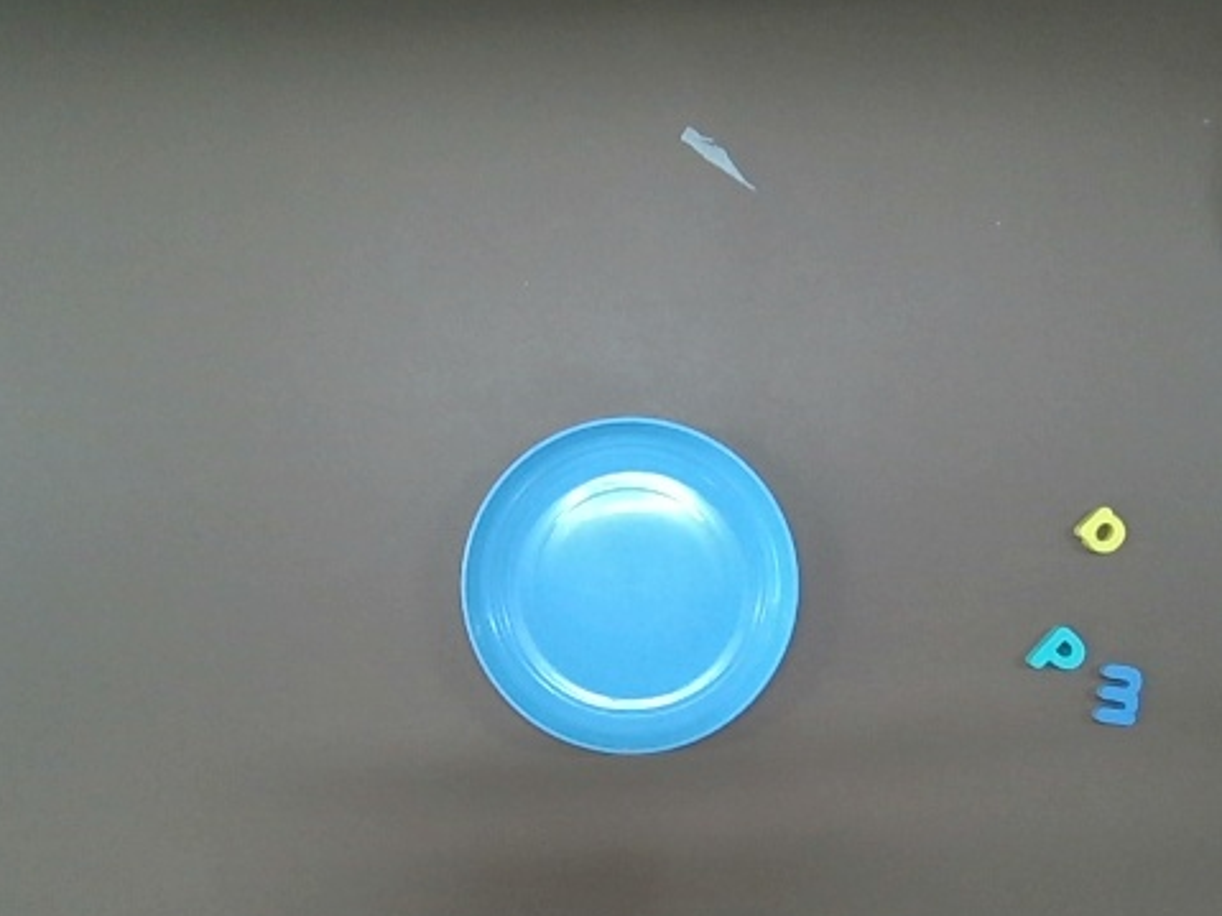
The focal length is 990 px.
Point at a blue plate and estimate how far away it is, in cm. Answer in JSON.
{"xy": [628, 562], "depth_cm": 59.5}
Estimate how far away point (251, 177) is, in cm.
58.6
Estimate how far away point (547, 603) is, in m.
0.595
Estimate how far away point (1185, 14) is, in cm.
58.4
